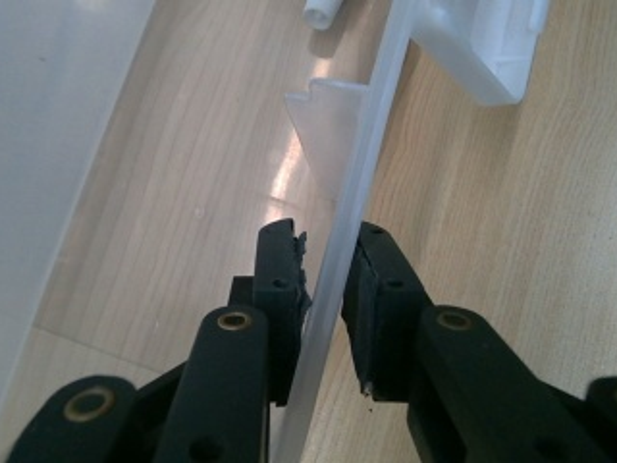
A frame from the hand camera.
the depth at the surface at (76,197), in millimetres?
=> 196 millimetres
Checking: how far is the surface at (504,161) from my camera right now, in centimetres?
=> 17.6 centimetres
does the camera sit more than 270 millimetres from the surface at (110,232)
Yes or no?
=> No
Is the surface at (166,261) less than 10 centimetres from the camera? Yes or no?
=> No
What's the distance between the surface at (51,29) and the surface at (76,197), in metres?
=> 0.096 metres
